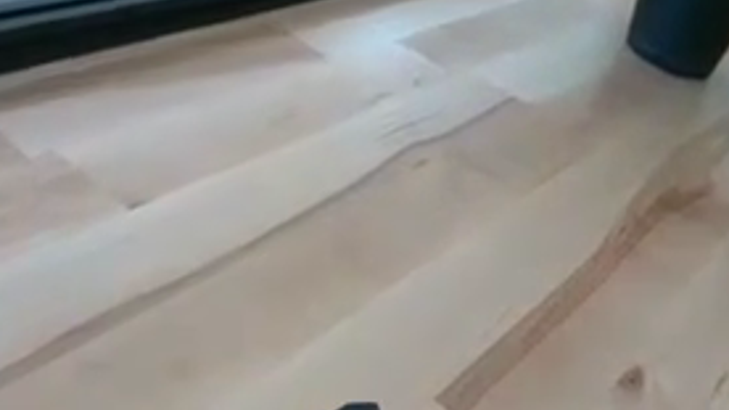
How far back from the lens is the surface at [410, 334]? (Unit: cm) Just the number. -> 30.4
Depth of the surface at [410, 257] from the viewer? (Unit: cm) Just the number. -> 33.9
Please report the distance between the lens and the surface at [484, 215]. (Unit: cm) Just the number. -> 37.1
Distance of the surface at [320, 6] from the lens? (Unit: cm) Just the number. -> 50.2
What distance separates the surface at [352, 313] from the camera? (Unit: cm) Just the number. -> 30.8
